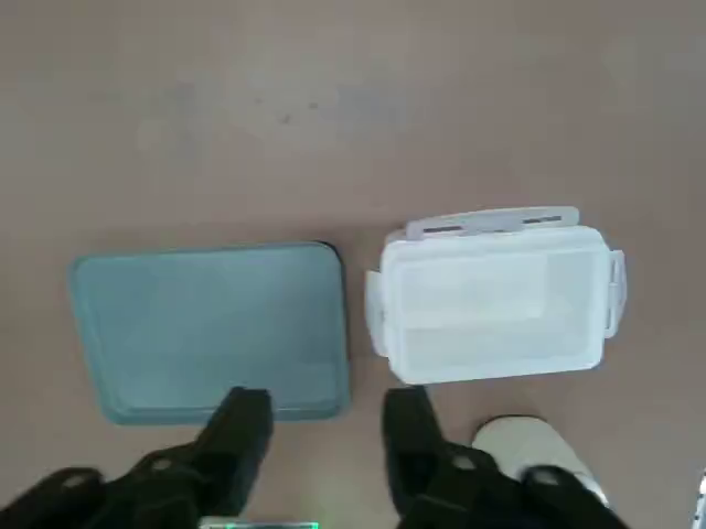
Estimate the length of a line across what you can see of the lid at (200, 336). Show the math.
Real span: about 35.3 cm
Edge pixels: (84, 344), (344, 328)
Apparent span = sqrt((344 - 84)^2 + (344 - 328)^2) = 260 px
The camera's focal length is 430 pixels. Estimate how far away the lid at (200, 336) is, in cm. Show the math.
Distance = focal length * real span / apparent span = 430 * 35.3 / 260 = 58.4 cm
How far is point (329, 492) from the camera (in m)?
0.64
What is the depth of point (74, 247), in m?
0.54
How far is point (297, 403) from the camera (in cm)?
59.0
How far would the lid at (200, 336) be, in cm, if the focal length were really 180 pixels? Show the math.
Distance = focal length * real span / apparent span = 180 * 35.3 / 260 = 24.4 cm
